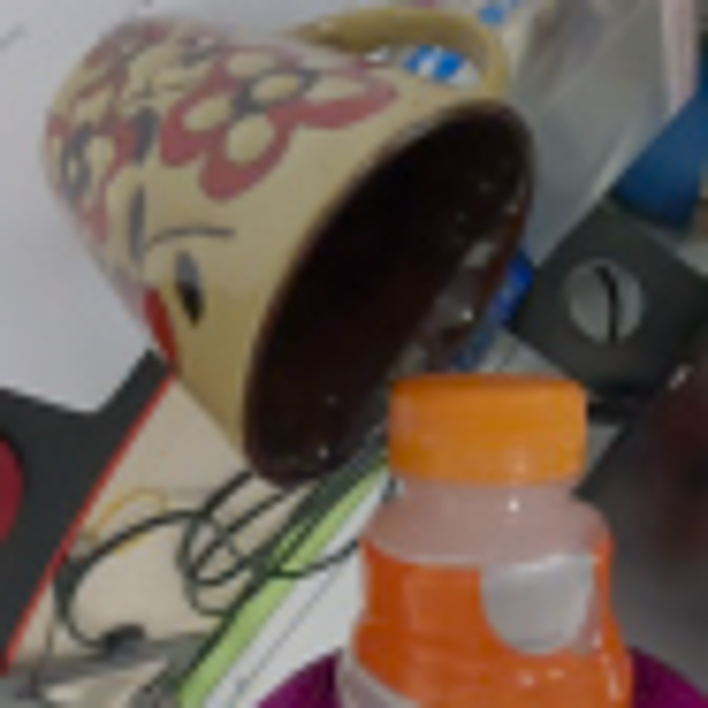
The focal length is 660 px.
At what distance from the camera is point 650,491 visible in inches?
11.68

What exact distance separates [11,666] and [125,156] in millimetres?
296

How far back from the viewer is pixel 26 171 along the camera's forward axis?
0.512ft

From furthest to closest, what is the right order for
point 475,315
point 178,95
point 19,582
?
1. point 19,582
2. point 475,315
3. point 178,95

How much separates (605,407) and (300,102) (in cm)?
31.3

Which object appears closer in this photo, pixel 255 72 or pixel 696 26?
pixel 255 72

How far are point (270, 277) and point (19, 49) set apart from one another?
0.102m

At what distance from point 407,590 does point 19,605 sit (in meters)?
0.256

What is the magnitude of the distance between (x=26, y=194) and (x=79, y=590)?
223 mm

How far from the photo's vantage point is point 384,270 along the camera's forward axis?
0.172m

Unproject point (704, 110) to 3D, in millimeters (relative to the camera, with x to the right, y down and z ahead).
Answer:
(195, -145, 328)

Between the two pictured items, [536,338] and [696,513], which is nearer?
[696,513]

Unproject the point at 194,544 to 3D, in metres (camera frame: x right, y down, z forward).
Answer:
(-0.099, 0.112, 0.381)

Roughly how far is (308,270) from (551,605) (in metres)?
0.115

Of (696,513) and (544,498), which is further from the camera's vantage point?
(696,513)

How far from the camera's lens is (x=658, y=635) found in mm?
291

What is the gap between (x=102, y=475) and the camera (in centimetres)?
27.2

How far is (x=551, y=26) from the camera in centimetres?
25.1

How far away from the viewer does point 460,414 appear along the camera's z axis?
0.098m

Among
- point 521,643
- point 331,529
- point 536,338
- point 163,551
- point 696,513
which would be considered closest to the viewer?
point 521,643

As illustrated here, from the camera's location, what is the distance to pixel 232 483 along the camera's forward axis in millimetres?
364

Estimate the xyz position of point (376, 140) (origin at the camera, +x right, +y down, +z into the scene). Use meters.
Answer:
(0.002, -0.030, 0.092)

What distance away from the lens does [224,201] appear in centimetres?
10.1
